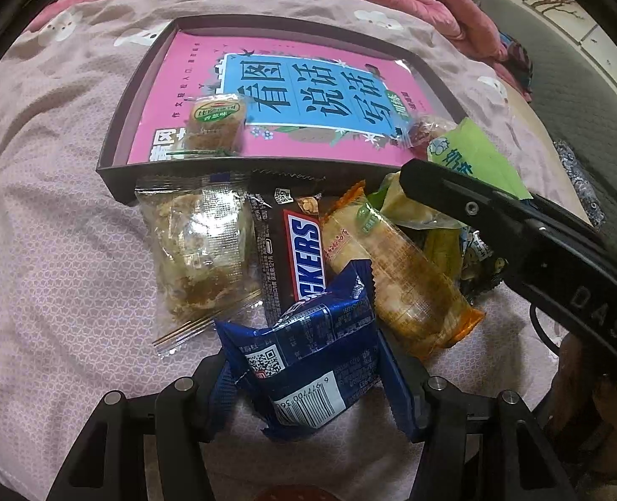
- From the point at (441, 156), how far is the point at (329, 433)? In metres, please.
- About 0.148 m
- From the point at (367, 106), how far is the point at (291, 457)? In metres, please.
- About 0.259 m
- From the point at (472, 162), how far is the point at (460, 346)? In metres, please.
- About 0.112 m
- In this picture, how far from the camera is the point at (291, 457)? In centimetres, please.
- About 9.1 cm
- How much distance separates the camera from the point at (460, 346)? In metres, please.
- About 0.138 m
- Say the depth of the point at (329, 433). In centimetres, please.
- About 10.0 cm
